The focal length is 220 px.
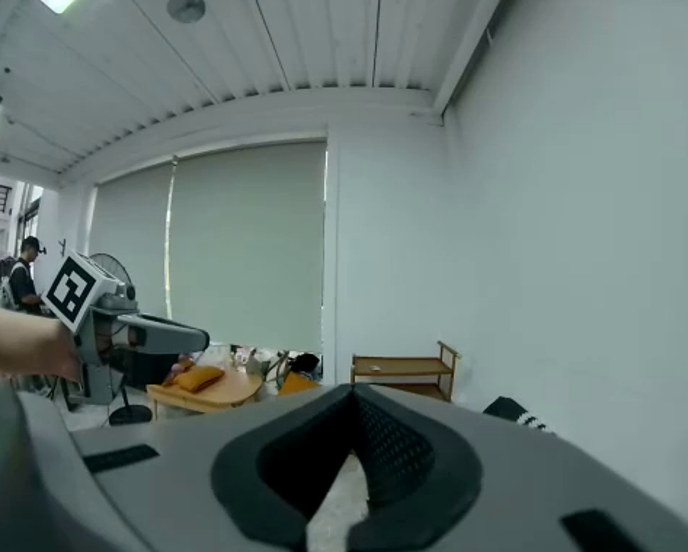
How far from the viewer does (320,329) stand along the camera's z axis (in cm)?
187.9

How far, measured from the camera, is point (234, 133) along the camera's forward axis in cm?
192.0

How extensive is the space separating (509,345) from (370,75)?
2.374 meters

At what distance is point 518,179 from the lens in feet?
3.057

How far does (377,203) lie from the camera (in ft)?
5.731

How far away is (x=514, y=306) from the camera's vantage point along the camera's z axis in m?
0.980

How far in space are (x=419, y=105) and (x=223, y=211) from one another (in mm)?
2177

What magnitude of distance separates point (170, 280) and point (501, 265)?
119.07 inches

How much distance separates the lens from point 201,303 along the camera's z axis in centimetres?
203.9

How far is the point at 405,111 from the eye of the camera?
1.740m

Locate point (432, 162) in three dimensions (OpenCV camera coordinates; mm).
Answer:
(773, -1006, 1718)

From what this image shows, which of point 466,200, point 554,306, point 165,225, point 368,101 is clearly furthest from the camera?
point 165,225

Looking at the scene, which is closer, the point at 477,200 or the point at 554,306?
the point at 554,306

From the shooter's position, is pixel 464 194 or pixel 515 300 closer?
pixel 515 300

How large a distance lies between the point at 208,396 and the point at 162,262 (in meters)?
1.707

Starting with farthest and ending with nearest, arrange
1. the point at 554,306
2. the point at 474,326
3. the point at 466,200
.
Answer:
1. the point at 466,200
2. the point at 474,326
3. the point at 554,306

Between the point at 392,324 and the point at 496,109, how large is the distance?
1.702 m

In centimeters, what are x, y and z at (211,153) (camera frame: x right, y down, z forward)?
(-149.4, -136.9, 208.1)

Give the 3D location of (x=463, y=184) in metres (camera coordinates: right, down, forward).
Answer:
(0.973, -0.760, 1.580)

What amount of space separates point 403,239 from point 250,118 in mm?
1938

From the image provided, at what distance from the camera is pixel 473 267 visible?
1.453 meters

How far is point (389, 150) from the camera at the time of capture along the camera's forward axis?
176.3 centimetres

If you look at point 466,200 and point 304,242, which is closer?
point 466,200
